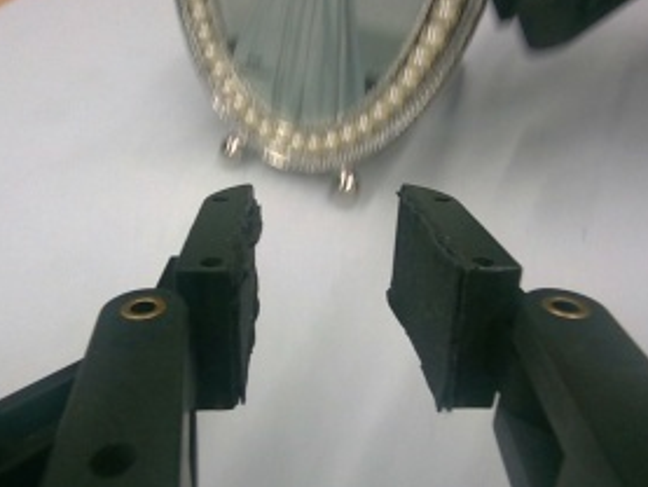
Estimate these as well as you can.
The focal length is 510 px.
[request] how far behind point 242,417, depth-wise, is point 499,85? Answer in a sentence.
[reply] Point 499,85 is farther by 10.7 cm.
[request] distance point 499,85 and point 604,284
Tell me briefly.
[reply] Approximately 12.3 cm.
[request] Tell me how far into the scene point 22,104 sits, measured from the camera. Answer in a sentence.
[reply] It's roughly 26.9 cm from the lens.
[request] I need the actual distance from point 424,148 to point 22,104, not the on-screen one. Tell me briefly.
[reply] Just about 21.7 cm.
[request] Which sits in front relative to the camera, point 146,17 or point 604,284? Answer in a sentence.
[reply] The nearer one is point 604,284.
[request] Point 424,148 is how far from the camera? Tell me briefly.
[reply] 23.2 cm or so.
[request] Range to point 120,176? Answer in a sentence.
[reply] It's about 22.7 cm away.
